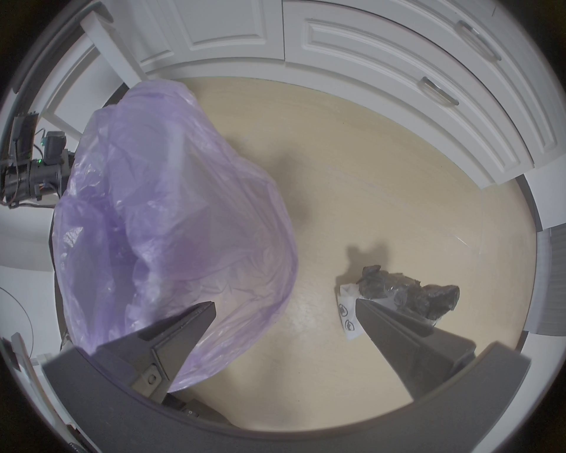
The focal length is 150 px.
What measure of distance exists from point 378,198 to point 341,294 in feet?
0.72

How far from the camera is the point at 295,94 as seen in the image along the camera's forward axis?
1.200 ft

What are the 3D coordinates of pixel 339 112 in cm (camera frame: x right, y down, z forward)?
(15.6, -31.9, 34.9)

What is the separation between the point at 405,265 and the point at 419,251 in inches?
2.07

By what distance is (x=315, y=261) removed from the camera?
29.2cm

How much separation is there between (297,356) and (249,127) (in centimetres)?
54.8

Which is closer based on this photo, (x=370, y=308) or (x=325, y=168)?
(x=370, y=308)

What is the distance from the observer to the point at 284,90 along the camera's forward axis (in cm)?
37.0

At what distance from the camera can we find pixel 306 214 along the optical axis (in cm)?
30.8

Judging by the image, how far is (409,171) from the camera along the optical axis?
314mm

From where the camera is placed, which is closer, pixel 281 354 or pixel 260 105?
pixel 281 354

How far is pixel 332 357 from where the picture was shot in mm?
255

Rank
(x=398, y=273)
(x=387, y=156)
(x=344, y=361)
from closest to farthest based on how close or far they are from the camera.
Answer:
(x=398, y=273) < (x=344, y=361) < (x=387, y=156)

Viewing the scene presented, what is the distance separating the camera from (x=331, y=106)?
0.35 m

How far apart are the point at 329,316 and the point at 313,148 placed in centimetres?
36.8

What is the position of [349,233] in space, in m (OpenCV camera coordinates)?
(0.135, 0.014, 0.298)

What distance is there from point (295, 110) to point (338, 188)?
0.822ft

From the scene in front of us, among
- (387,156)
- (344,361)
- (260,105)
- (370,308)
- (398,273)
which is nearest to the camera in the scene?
(370,308)

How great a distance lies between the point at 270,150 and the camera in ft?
1.10

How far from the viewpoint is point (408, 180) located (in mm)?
310

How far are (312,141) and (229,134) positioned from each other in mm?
217

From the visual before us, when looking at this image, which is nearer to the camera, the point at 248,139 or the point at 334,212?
the point at 334,212

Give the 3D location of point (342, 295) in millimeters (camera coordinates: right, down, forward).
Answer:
(106, 122, 248)
